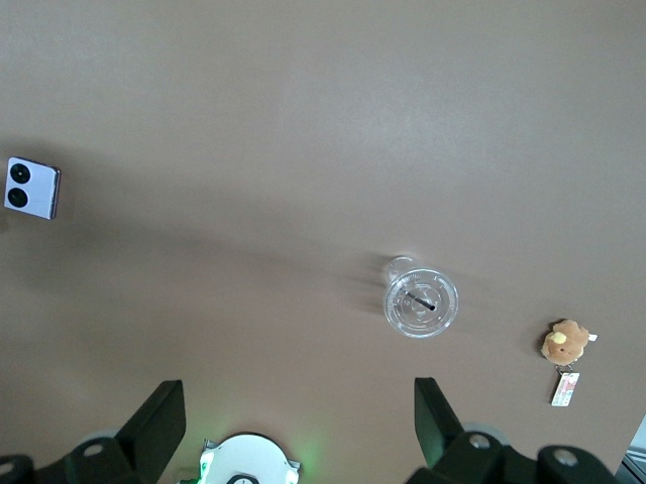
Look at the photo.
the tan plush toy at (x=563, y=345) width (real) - 5.9 centimetres
